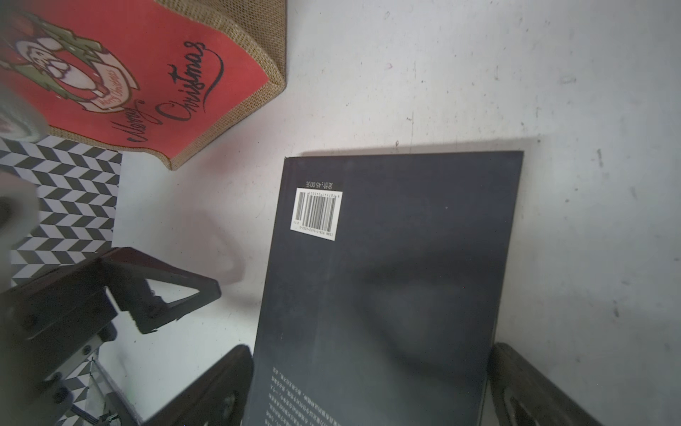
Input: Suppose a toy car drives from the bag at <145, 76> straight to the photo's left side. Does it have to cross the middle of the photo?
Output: no
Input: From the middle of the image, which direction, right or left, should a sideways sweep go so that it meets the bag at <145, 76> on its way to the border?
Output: left
